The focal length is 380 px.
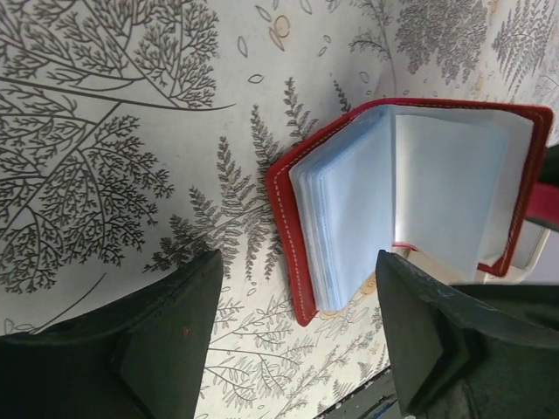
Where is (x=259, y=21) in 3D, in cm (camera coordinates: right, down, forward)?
(-0.7, -6.5, 13.0)

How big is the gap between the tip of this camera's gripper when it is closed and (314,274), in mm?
45

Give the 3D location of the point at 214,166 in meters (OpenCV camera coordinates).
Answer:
(-0.023, -0.016, 0.139)

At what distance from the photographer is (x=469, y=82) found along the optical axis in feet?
0.87

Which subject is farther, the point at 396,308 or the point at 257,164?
the point at 257,164

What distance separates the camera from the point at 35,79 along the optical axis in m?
0.10

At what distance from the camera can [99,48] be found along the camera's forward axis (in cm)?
10.1

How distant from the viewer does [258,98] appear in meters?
0.14

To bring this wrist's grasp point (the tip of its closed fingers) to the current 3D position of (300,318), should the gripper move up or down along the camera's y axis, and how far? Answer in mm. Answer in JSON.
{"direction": "down", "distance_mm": 40}

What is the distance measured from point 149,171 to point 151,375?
0.210 ft

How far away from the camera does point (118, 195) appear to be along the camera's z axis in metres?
0.12

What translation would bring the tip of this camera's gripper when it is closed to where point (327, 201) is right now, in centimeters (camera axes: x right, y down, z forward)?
(1.2, -2.4, 1.2)

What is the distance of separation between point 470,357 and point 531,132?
0.402 feet

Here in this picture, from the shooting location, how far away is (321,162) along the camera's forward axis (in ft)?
0.51

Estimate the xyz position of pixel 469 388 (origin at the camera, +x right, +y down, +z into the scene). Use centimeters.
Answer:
(3.5, 3.3, 6.5)

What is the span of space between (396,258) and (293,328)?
0.347 feet

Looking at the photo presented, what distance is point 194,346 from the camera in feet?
0.37

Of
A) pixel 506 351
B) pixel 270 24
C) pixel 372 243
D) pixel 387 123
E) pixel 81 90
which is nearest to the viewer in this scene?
pixel 506 351

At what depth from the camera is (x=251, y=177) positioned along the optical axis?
0.502 feet

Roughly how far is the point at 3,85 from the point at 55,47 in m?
0.01

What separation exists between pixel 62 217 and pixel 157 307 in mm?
44

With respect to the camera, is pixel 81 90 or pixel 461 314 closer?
pixel 461 314

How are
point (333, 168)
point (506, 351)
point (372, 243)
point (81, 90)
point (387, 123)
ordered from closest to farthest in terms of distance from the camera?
point (506, 351), point (81, 90), point (333, 168), point (387, 123), point (372, 243)

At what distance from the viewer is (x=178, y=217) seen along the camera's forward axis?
136 millimetres

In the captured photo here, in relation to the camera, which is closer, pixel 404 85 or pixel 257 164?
pixel 257 164

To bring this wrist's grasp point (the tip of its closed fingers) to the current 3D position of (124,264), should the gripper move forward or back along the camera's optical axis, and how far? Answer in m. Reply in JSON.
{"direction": "back", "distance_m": 0.021}

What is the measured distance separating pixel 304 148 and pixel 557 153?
12.5 cm
